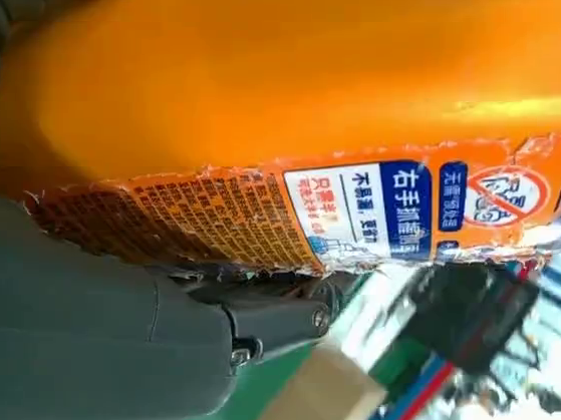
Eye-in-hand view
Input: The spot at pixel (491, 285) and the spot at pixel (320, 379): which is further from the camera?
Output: The spot at pixel (491, 285).
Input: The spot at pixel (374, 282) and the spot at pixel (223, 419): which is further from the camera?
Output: The spot at pixel (374, 282).
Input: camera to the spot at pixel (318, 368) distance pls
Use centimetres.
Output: Roughly 73.4 centimeters.
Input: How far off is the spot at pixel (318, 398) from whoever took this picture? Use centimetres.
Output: Roughly 71.3 centimeters.
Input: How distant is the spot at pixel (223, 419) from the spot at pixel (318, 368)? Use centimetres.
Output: Roughly 18.4 centimeters.
